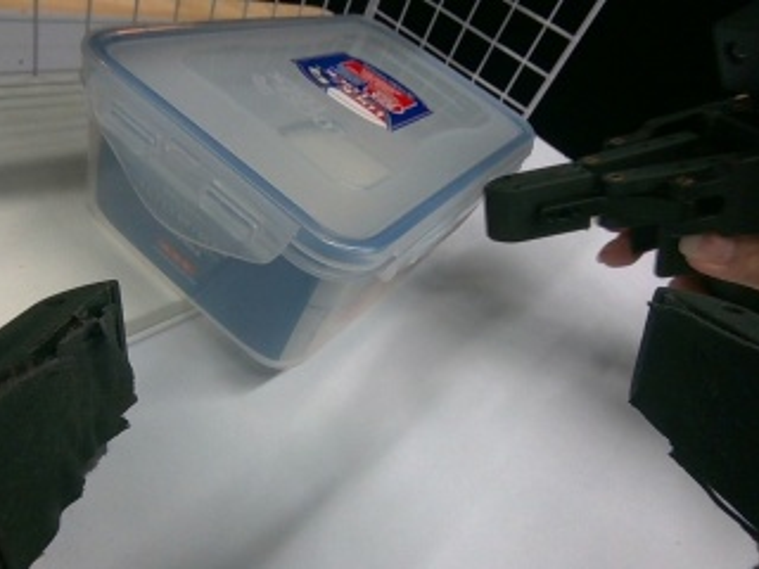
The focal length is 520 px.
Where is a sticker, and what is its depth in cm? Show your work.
Pixel: (361, 88)
Edge pixels: (317, 57), (411, 120)
Size in pixels = √((411 − 317)² + (120 − 57)²) = 113 px
Real size ≈ 5.0 cm
Distance = focal length × real size / size in pixels = 520 × 5.0 / 113 = 23.0 cm
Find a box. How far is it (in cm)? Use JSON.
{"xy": [300, 148], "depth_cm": 16.5}
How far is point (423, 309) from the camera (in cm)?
26.5
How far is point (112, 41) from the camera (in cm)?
17.1
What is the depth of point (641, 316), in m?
0.345
